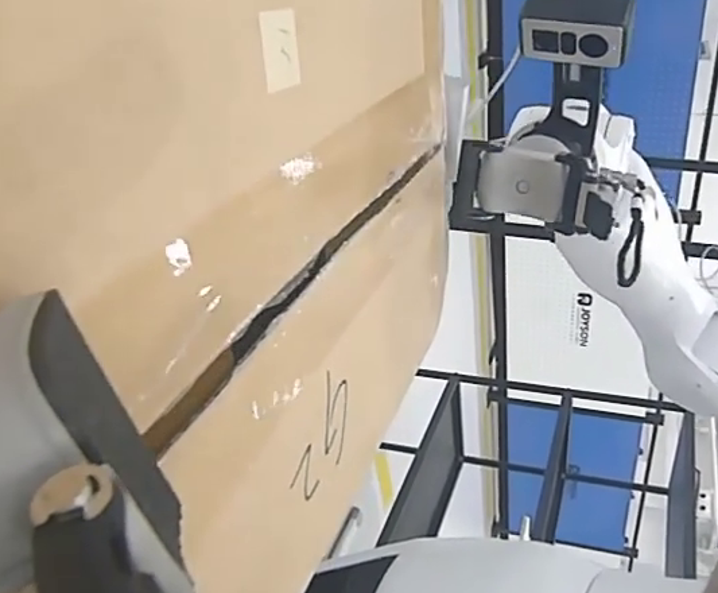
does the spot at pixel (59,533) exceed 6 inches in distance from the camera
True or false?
false
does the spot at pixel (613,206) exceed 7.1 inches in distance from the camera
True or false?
true
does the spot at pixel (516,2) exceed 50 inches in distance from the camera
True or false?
true
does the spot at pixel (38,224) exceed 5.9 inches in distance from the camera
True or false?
false
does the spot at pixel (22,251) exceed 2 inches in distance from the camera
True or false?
true
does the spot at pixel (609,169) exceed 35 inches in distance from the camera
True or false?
false
